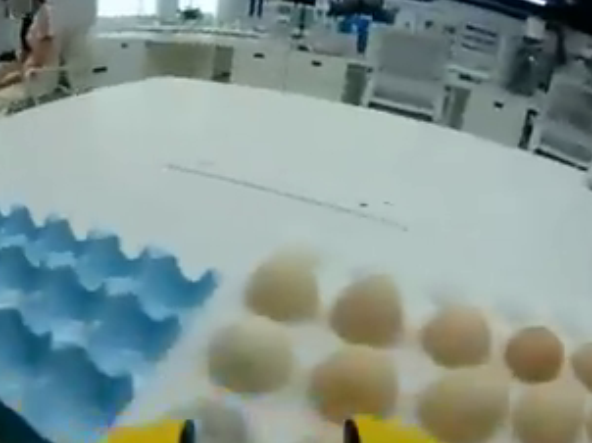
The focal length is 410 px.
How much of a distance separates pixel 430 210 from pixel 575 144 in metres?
2.31

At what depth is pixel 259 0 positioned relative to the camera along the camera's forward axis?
599.3cm

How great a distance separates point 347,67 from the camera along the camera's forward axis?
7.925 feet

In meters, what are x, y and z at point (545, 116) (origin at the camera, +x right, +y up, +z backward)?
(1.564, 0.655, -2.169)

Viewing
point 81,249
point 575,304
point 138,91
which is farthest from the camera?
point 138,91

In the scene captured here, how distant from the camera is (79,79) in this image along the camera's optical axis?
121.58 inches

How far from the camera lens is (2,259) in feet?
0.73

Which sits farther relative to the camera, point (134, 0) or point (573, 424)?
point (134, 0)

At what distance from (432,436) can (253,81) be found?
268.2 cm

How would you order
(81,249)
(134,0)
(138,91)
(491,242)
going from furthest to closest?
(134,0)
(138,91)
(491,242)
(81,249)

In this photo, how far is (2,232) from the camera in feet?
0.87

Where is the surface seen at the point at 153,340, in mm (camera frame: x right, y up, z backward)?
(-77, -65, -208)

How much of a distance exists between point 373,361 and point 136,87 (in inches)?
37.25

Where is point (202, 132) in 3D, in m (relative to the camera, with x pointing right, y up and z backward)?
(-0.145, 0.141, -0.625)

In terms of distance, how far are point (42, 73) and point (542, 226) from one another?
2286 millimetres

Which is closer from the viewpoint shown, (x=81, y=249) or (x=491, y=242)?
(x=81, y=249)

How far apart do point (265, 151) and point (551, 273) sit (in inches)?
15.83

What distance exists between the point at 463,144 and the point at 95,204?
726 millimetres

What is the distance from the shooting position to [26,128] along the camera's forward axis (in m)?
0.58

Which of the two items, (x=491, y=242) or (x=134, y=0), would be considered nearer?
(x=491, y=242)

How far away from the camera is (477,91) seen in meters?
2.25

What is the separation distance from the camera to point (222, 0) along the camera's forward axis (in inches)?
224.36

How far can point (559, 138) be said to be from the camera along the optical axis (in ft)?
6.96
